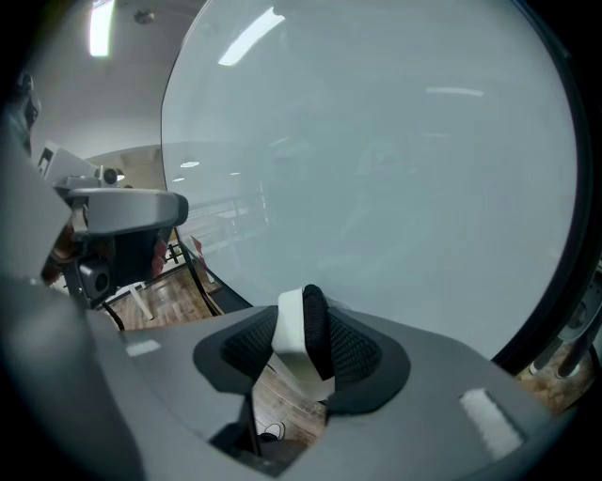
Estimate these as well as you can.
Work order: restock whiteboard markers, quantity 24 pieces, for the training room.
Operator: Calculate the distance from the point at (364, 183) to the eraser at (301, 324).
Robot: 107 mm
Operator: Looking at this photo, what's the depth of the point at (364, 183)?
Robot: 81 mm
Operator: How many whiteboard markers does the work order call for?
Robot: The work order calls for 24 pieces.
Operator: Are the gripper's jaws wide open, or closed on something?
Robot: Closed on something
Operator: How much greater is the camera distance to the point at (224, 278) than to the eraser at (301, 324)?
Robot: 221 mm
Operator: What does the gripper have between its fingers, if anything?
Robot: A white and black block, like an eraser
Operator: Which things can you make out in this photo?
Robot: Whiteboard, gripper fingers, black-and-white block, robotic equipment, wood-look floor, ceiling lights, a shoe
